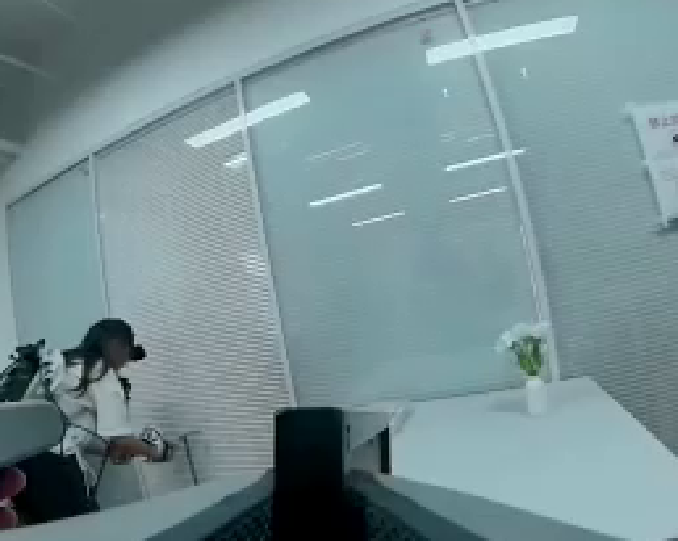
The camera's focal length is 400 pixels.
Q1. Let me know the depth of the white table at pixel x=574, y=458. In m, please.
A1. Around 0.772 meters.

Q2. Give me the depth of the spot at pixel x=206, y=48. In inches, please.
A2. Around 75.7 inches.

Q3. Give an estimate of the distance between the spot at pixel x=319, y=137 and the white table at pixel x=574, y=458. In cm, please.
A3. Around 150.7 centimeters.

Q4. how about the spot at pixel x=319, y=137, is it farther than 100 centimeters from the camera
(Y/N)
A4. Y.

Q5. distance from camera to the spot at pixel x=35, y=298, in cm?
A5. Around 232.4 centimeters.

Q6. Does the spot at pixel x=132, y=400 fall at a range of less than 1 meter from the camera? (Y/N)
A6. N.

